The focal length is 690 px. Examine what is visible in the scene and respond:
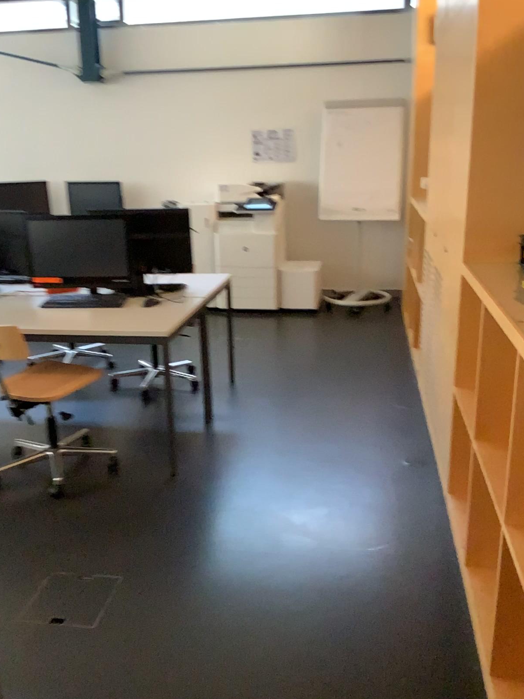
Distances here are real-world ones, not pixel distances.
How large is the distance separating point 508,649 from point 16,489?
2.13 m

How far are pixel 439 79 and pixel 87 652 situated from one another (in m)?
2.36

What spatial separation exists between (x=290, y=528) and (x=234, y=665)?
0.78 metres

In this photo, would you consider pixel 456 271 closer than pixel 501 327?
No

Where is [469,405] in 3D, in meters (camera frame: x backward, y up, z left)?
(-2.45, -0.20, -0.73)

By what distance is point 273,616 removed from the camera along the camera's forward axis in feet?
7.69

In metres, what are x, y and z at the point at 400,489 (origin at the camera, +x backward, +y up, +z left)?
(-3.17, -0.64, -0.63)

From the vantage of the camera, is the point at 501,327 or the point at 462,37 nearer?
the point at 501,327

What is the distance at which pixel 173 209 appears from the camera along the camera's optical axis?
3.97m

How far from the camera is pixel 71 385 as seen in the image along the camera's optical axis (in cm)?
322

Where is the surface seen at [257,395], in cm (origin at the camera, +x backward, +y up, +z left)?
(-429, -28, 3)

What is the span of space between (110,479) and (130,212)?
150cm

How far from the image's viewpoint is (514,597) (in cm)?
187

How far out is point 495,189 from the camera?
2.59 metres

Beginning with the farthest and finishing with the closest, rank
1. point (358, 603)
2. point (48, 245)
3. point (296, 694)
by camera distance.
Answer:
point (48, 245) → point (358, 603) → point (296, 694)

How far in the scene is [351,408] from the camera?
4139 millimetres

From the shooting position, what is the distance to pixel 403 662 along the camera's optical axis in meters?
2.12

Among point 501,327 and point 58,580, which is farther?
point 58,580

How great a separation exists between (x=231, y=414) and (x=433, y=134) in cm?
193

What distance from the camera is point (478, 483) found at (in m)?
1.98

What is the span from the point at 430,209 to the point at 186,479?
1644 mm

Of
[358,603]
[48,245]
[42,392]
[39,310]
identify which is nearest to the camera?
[358,603]

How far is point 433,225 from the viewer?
115 inches
